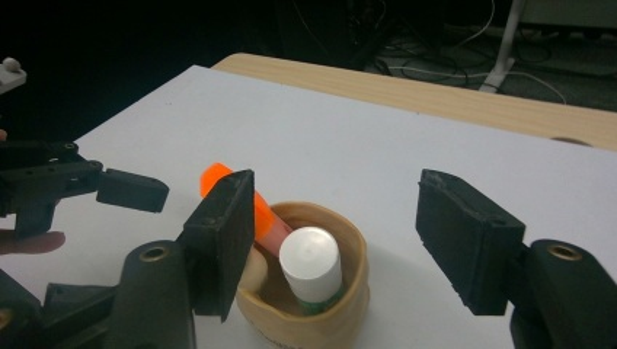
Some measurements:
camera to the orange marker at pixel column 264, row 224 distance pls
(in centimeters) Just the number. 16.0
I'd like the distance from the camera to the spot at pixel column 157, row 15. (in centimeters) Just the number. 112.1
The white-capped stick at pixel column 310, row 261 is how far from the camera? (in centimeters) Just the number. 13.0
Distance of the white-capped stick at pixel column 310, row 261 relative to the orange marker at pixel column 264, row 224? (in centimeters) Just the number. 3.9
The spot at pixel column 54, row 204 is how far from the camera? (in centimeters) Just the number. 18.4
